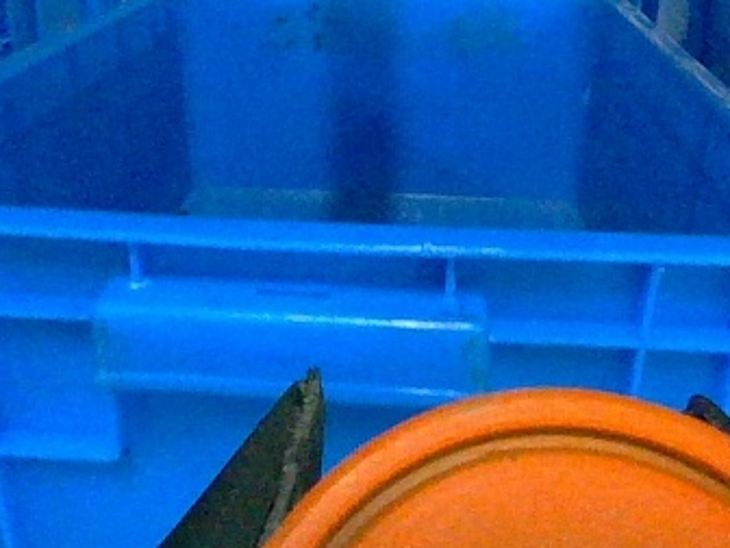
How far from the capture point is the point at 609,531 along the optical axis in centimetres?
6.5

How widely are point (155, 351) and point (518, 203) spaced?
462mm

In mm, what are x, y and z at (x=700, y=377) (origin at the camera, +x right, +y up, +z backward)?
(93, -28, -242)

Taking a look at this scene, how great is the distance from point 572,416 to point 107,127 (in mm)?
456

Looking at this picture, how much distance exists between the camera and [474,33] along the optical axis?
604 millimetres

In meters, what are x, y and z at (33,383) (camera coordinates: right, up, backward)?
(-0.096, -0.032, -0.259)

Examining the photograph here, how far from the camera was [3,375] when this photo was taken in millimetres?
258

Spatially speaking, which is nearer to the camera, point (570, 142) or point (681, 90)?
point (681, 90)

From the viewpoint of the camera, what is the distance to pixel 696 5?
2.562ft

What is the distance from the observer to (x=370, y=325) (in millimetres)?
224

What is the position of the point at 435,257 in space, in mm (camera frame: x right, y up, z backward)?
(18, 4, -224)

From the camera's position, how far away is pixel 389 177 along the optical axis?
2.152 feet

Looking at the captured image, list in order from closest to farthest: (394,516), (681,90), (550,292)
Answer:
1. (394,516)
2. (550,292)
3. (681,90)

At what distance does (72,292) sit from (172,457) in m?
0.06

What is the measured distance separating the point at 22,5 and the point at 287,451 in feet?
2.75

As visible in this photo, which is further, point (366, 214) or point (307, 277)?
point (366, 214)

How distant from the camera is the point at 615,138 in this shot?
0.54 meters

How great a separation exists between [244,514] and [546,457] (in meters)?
0.02

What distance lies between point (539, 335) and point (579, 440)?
0.17 meters

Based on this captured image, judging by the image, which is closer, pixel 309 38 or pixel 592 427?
pixel 592 427

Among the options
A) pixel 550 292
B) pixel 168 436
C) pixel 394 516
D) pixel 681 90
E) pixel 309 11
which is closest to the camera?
pixel 394 516

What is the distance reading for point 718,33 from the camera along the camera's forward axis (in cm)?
72.7

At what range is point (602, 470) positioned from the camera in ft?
0.22
